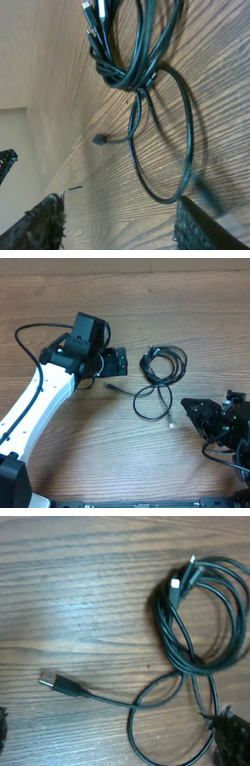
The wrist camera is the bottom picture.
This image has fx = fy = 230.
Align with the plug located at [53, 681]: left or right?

Left.

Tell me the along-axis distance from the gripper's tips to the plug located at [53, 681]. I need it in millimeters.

Roughly 107 millimeters.

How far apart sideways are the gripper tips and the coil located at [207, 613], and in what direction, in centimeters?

Right 11.2 centimeters.

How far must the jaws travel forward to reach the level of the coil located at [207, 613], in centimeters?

Roughly 18.7 centimeters.

